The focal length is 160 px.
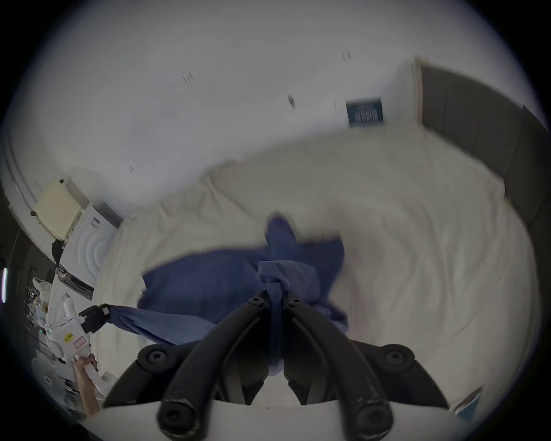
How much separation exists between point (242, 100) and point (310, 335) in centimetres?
71.9

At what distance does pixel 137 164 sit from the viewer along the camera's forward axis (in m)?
0.690

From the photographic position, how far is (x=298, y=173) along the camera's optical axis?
17.95 inches

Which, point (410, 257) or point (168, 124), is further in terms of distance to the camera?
point (168, 124)

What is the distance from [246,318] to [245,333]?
0.039 feet

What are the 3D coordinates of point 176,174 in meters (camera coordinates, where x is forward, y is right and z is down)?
(0.764, -0.538, -0.249)

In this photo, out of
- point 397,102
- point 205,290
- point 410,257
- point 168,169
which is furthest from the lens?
point 168,169

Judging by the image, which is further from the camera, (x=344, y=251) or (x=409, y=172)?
(x=409, y=172)

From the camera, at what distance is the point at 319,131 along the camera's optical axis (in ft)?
1.933

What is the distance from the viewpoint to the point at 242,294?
0.899 ft

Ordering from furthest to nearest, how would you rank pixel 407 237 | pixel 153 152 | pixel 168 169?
1. pixel 168 169
2. pixel 153 152
3. pixel 407 237

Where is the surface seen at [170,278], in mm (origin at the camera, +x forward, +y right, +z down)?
(360, -279, 154)

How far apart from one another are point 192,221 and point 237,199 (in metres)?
0.172

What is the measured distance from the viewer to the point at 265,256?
30.5cm

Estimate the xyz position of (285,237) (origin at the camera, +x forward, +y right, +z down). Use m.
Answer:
(0.320, 0.020, 0.032)

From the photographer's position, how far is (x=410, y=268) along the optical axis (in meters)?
0.203

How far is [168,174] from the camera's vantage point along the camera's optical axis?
0.758 metres

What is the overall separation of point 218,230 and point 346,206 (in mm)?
326

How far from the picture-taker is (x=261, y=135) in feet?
2.108

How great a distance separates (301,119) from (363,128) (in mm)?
257

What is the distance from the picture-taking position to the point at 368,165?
1.258ft

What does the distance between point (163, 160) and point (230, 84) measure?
0.521 meters
